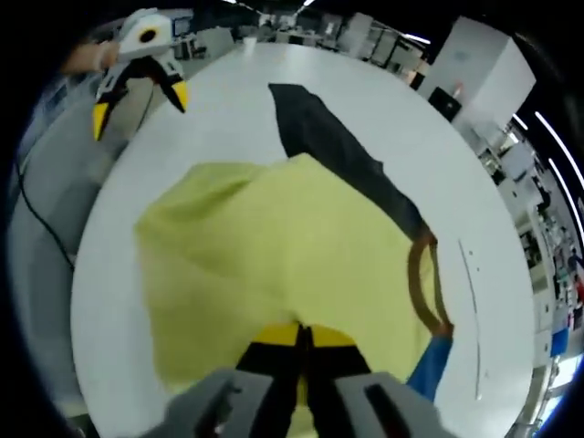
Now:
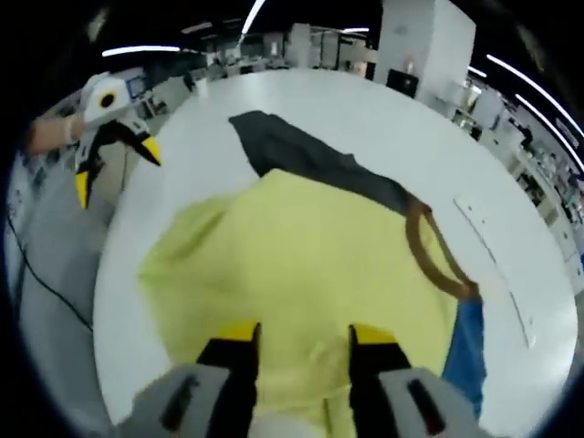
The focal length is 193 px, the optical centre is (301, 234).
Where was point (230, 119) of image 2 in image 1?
[270, 86]
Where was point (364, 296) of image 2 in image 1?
[354, 306]
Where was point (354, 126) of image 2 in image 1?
[390, 134]
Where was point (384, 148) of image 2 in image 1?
[412, 166]
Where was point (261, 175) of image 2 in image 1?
[289, 155]
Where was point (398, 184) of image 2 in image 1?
[415, 208]
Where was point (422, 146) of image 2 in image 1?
[446, 176]
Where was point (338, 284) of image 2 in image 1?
[334, 288]
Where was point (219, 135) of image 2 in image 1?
[254, 98]
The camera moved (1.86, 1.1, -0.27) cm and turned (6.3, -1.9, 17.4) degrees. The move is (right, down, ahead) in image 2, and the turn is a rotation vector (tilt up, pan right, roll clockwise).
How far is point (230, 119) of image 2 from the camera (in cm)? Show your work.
Match in image 1: (270, 86)
Lens distortion: too large to triangulate
Depth ~ 39.6 cm
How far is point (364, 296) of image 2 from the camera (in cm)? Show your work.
Match in image 1: (354, 306)
Lens distortion: too large to triangulate
Depth ~ 15.8 cm
